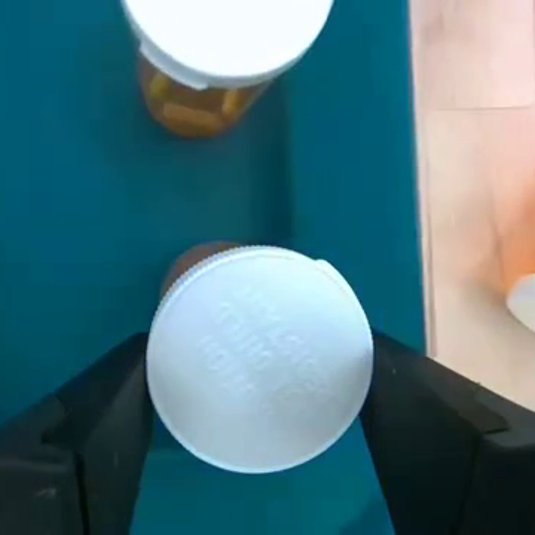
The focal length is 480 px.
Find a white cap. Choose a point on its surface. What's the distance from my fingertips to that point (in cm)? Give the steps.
Where the fingertips would meet: at (246, 351), depth ≈ 10.9 cm
White cap: at (259, 378), depth ≈ 9.4 cm
Forward = object depth − fingertip depth = 9.4 − 10.9 = -1.5 cm
Right of the fingertips ≈ 0.1 cm
Down from the fingertips ≈ 0.3 cm
Straight-line distance = √(forward² + right² + down²) = √((-1.5)² + 0.1² + 0.3²) = 1.5 cm
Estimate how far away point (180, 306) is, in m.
0.092
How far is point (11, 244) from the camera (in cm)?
16.4
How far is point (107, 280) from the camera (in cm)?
16.6
